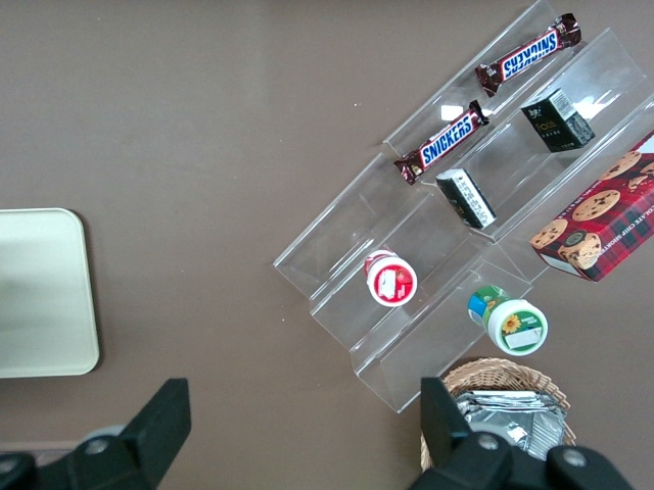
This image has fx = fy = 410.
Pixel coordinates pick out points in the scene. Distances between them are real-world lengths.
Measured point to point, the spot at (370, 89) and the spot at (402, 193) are 156 mm apart.
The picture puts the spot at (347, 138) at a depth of 588 mm.
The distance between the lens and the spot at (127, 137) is 581 mm.
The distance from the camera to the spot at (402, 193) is 601 mm.
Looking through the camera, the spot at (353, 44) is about 573 mm away.
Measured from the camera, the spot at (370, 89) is 582 mm away.
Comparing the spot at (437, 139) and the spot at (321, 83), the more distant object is the spot at (321, 83).
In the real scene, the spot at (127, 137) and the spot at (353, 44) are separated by 346 mm, point to point.
